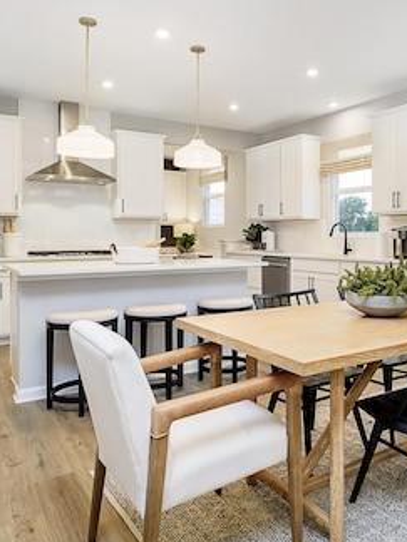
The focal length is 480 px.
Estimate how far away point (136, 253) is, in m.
3.635
